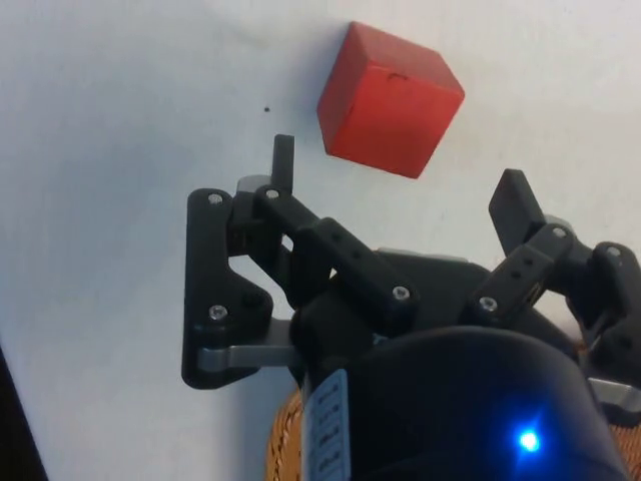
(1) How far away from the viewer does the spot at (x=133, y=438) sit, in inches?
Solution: 19.2 inches
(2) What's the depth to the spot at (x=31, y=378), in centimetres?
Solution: 43.2 centimetres
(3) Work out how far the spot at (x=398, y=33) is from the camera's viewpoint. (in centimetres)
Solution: 30.7 centimetres
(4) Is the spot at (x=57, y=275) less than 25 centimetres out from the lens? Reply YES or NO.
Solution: NO
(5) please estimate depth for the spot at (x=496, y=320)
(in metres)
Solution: 0.132 metres
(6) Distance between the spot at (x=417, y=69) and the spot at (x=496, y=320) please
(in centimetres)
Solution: 17.2 centimetres
